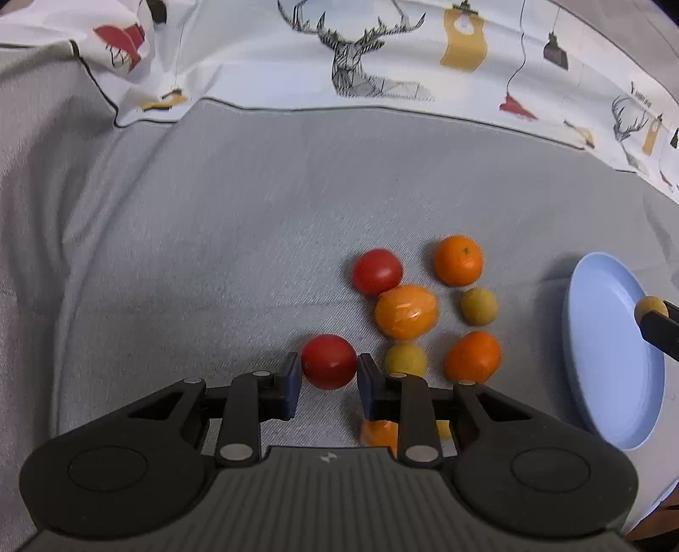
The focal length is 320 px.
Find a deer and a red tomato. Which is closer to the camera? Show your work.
Deer: pixel (352, 81), depth ≈ 32.4 cm
Red tomato: pixel (329, 357), depth ≈ 14.9 cm
Depths: 14.9 < 32.4
Answer: red tomato
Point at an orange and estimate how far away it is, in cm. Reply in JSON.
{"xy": [458, 255], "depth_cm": 21.2}
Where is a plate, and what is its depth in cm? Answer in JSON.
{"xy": [595, 342], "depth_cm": 21.6}
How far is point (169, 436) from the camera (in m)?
0.061
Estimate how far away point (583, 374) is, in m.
0.202
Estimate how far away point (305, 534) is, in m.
0.039
